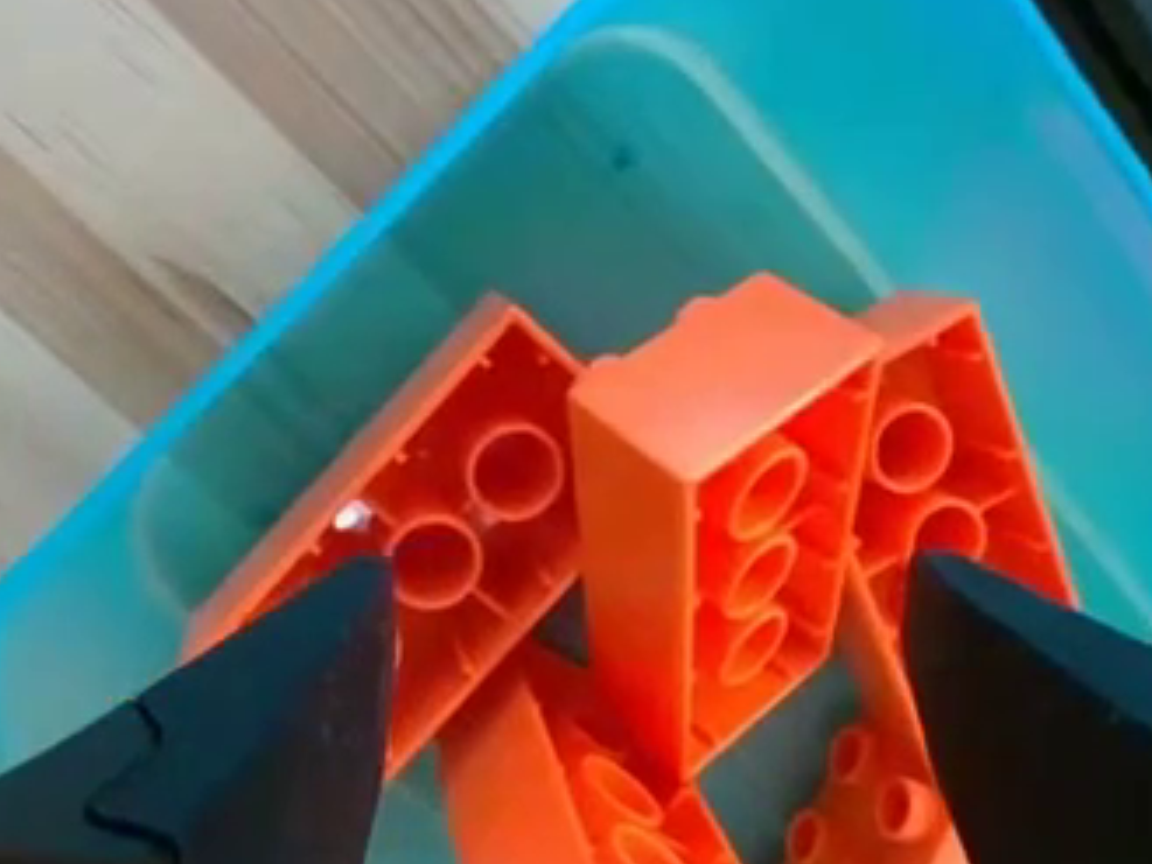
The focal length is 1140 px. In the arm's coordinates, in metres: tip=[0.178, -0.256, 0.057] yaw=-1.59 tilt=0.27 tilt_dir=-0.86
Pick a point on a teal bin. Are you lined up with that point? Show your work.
Teal bin: at (800, 106)
Spot straight below the gripper: (598, 524)
Gap right in the picture ≈ 0.041 m
Gap up in the picture ≈ 0.051 m
Picture right, in the arm's axes = (cos(yaw), sin(yaw)) = (cos(-1.59), sin(-1.59)) = (-0.019, -1.000)
Picture up, in the arm's axes = (-sin(yaw), cos(yaw)) = (1.000, -0.019)
Move = gap right × picture right + gap up × picture up = 0.041 × (-0.019, -1.000) + 0.051 × (1.000, -0.019) = (0.050, -0.042) m
Target = tip + move = (0.178, -0.256) + (0.050, -0.042) = (0.228, -0.298) m
Distance to move = √(0.050² + (-0.042)²) = 0.065 m
Lined up (within 0.02 m)? 0.065 ≥ 0.02, so no
